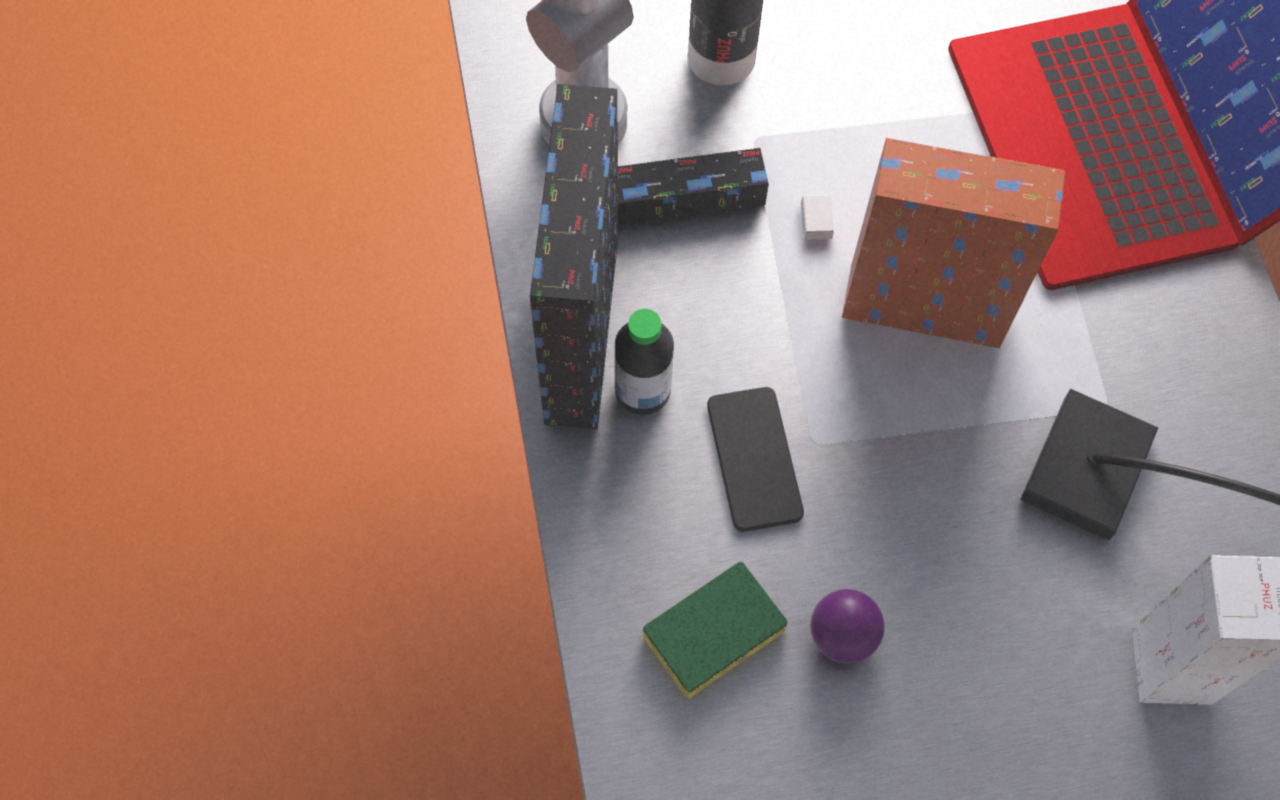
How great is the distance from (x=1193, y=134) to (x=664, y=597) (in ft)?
2.477

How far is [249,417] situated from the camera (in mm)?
2240

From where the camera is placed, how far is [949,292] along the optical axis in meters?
1.498

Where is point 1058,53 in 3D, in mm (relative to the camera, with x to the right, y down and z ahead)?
(454, -376, 1710)

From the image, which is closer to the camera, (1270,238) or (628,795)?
(628,795)

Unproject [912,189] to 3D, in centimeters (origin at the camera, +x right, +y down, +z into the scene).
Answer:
(23.8, -18.4, 137.9)

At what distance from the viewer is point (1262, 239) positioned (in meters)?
2.016

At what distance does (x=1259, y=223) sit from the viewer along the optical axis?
1598mm

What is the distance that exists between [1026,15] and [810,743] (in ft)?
2.796

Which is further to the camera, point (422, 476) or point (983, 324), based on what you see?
point (422, 476)

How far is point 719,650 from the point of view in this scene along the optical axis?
55.87 inches

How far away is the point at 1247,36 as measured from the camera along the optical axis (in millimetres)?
1616

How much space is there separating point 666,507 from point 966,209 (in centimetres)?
39.6

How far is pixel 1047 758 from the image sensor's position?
4.627ft

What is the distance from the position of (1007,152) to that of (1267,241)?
54.0 cm

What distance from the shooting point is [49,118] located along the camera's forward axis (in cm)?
244.3
